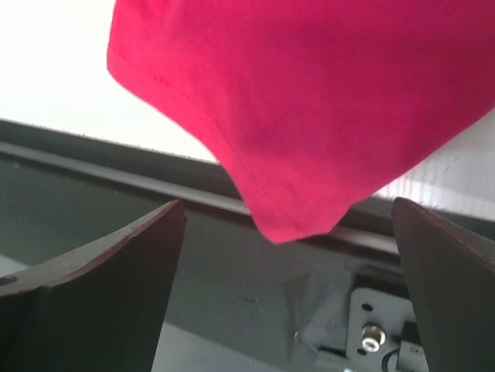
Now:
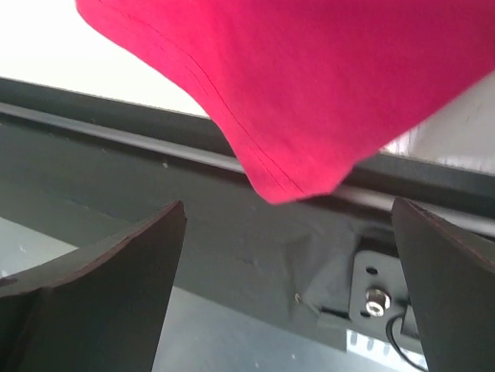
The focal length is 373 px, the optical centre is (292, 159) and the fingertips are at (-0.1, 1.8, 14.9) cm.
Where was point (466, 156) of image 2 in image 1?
[450, 200]
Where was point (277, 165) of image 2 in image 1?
[280, 207]
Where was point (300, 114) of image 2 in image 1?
[301, 161]
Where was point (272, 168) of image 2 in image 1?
[275, 209]
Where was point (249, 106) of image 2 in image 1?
[255, 152]
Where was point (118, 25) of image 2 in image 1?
[143, 84]
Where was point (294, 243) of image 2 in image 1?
[294, 281]
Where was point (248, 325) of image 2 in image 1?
[247, 367]
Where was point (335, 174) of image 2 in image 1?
[333, 215]
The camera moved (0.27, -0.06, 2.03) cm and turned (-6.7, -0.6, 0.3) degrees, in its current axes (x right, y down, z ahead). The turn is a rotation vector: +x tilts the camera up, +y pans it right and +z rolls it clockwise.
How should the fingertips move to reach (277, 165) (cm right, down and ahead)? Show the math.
In image 1: (280, 207)
Lens distortion: small
Without the rotation = (280, 207) rotated by (6.7, 0.6, -0.3) degrees = (284, 163)
Shift in x = 284 - 277 = 7 px, too small to triangulate
Depth by eye ≈ 16.7 cm
Right of the camera = (x - centre x) * depth / focal length = (277 - 292) * 16.7 / 373 = -0.7 cm
Down from the camera = (y - centre y) * depth / focal length = (165 - 159) * 16.7 / 373 = 0.3 cm
Offset = (right, down, depth) - fingertips = (-0.7, 0.3, 16.7) - (-0.1, 1.8, 14.9) = (-0.6, -1.5, 1.8) cm
Between the fingers? no
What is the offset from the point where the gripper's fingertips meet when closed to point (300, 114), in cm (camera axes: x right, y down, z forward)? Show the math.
In image 1: (301, 161)
Lens distortion: small
Without the rotation = (301, 161) rotated by (6.7, 0.6, -0.3) degrees = (305, 117)
Shift in x = 305 - 300 = 5 px, too small to triangulate
Depth by eye ≈ 15.0 cm
Right of the camera = (x - centre x) * depth / focal length = (300 - 292) * 15.0 / 373 = 0.3 cm
Down from the camera = (y - centre y) * depth / focal length = (114 - 159) * 15.0 / 373 = -1.8 cm
Offset = (right, down, depth) - fingertips = (0.3, -1.8, 15.0) - (-0.1, 1.8, 14.9) = (0.4, -3.6, 0.1) cm
Between the fingers? no
